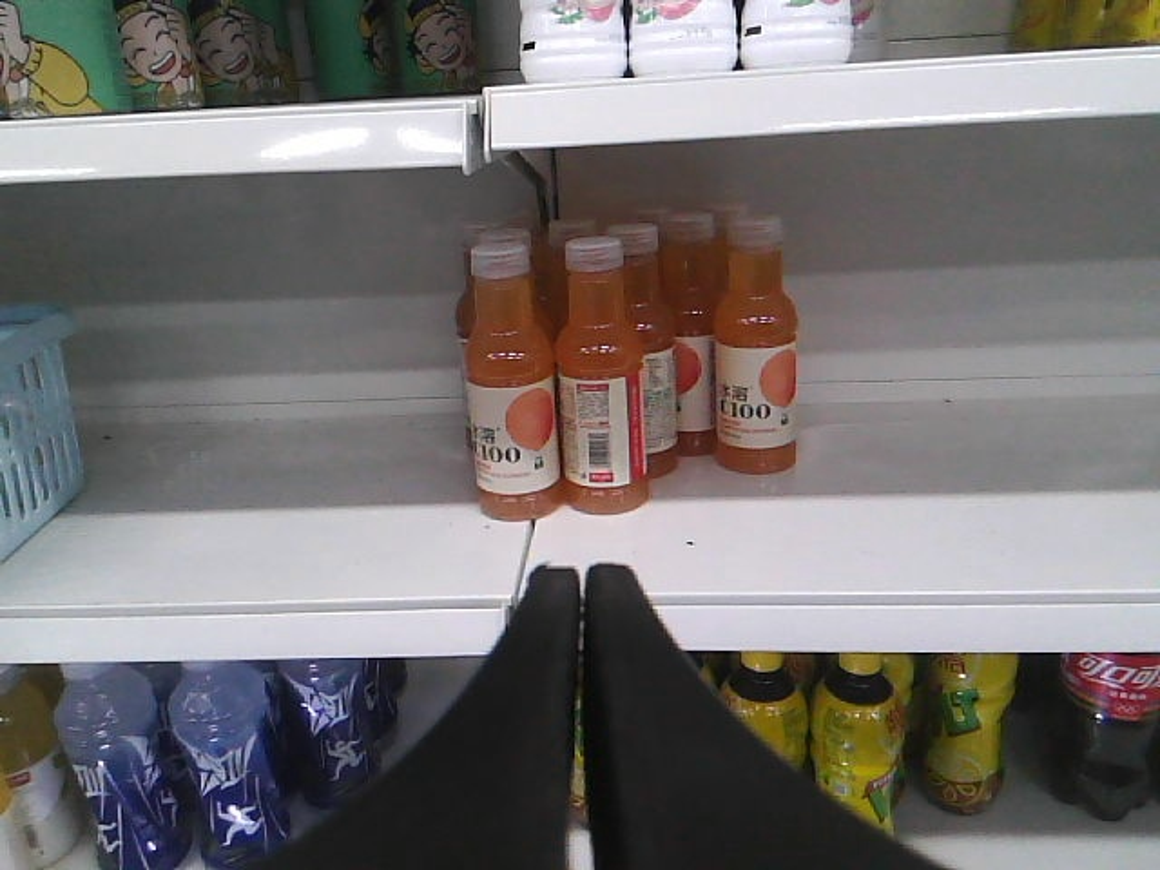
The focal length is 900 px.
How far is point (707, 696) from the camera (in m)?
0.085
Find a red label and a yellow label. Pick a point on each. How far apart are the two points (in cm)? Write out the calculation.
Red label: pixel (1117, 684), depth ≈ 68.9 cm
Yellow label: pixel (856, 742), depth ≈ 64.0 cm
Gap across the image ≈ 21.6 cm
Depth gap = 68.9 - 64.0 = 4.9 cm
Total distance = sqrt(gap across the image^2 + depth gap^2) = sqrt(21.6^2 + 4.9^2) = 22.1 cm
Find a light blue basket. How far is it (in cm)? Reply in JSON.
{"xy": [42, 472], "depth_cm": 67.7}
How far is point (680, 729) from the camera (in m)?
0.078
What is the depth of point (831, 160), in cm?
78.5
